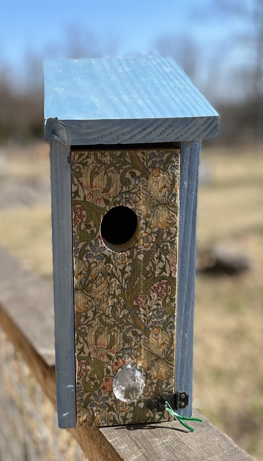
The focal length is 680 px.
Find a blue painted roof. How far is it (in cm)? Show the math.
Location: (126, 94)
Edges: (45, 85), (211, 107)
Apparent size = √((211 - 45)² + (107 - 85)²) = 167 px
True size ≈ 14.1 cm
Depth = focal length × true size / apparent size = 680 × 14.1 / 167 = 57.4 cm
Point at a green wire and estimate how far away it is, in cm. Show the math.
Location: (181, 417)
Edges: (165, 407), (202, 422)
Apparent size = √((202 - 165)² + (422 - 407)²) = 40 px
True size ≈ 3.4 cm
Depth = focal length × true size / apparent size = 680 × 3.4 / 40 = 57.8 cm
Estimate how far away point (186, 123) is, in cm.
54.3
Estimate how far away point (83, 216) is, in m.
0.558
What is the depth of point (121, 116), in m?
0.537
